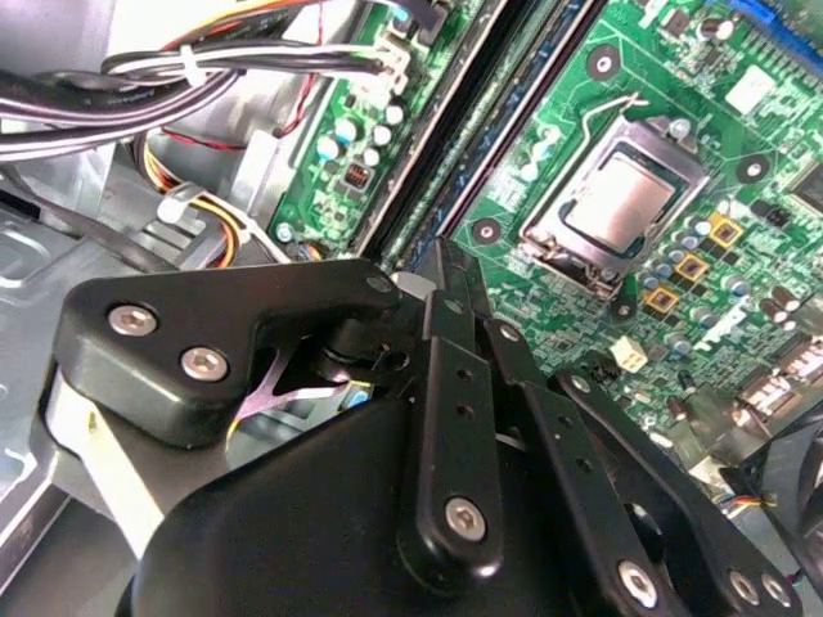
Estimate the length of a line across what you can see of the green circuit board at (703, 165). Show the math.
Actual span ≈ 14.6 cm
Opposite edges: (571, 361), (781, 52)
Span in pixels = √((781 − 571)² + (361 − 52)²) = 374 px
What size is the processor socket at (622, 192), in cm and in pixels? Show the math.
Actual span ≈ 6.7 cm
Opposite edges: (555, 272), (668, 138)
Span in pixels = √((668 − 555)² + (272 − 138)²) = 175 px
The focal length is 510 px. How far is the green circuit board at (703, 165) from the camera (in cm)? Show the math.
Distance = focal length × actual span ÷ span in pixels = 510 × 14.6 ÷ 374 = 19.9 cm
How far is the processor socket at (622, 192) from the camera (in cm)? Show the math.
Distance = focal length × actual span ÷ span in pixels = 510 × 6.7 ÷ 175 = 19.5 cm
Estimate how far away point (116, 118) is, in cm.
13.8
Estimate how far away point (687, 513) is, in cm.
9.3
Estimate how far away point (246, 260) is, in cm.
23.7
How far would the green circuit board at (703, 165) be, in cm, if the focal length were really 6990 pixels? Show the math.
Distance = focal length × actual span ÷ span in pixels = 6990 × 14.6 ÷ 374 = 272.9 cm
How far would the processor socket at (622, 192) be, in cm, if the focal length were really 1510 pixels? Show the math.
Distance = focal length × actual span ÷ span in pixels = 1510 × 6.7 ÷ 175 = 57.8 cm
